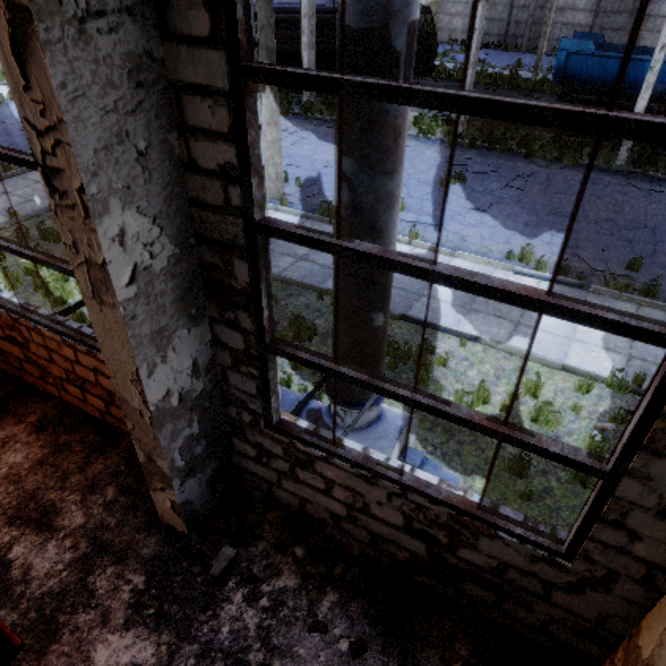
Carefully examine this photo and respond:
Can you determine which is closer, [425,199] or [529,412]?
[529,412]

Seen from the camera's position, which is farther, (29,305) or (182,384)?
(29,305)

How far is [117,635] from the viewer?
4.52 m

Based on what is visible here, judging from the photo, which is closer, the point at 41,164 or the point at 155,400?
the point at 41,164

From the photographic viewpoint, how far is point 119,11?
301 centimetres

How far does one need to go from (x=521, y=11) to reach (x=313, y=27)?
26033 millimetres

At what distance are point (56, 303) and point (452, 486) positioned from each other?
8.65 m

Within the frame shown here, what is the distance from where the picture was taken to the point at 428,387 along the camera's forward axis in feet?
26.3

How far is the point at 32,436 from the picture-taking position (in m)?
6.54

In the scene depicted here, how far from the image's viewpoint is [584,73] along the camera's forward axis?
773 inches

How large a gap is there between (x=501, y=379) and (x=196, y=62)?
6703 mm

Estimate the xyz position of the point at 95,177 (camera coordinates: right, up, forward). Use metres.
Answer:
(-1.42, 0.92, 3.15)

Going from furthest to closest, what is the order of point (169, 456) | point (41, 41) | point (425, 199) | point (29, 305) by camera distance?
point (425, 199) → point (29, 305) → point (169, 456) → point (41, 41)

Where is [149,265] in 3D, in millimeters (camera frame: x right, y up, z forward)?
(-1315, 470, 3712)

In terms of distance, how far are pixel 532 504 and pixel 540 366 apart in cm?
300

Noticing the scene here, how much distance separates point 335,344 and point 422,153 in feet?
49.2

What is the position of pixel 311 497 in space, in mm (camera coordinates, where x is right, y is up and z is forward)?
(-215, -1713, 5113)

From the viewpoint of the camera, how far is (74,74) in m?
2.88

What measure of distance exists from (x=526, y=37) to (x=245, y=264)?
145 ft

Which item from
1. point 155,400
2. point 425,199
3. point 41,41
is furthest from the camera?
point 425,199

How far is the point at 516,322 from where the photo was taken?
9.72m

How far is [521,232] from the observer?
13.1 m

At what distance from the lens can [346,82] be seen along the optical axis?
2.84 m
